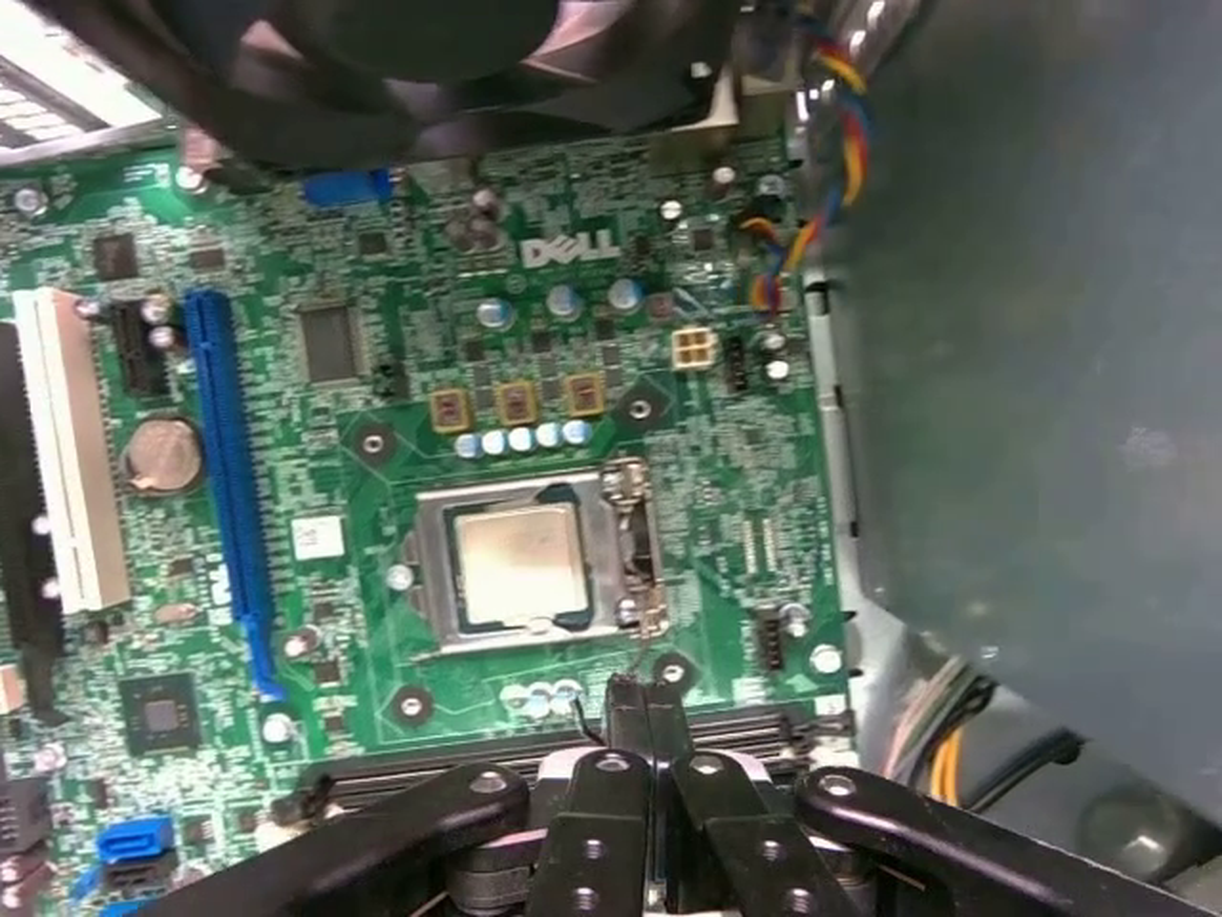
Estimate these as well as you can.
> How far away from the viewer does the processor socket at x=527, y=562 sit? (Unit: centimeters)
about 20.8 centimeters
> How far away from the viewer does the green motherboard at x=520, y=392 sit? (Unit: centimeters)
about 20.5 centimeters
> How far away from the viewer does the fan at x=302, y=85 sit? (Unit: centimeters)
about 14.0 centimeters
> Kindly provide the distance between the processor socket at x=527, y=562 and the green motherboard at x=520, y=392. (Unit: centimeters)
about 4.6 centimeters
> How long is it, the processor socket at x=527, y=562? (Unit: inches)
about 2.6 inches
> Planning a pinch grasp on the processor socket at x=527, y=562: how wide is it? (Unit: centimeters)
about 4.5 centimeters
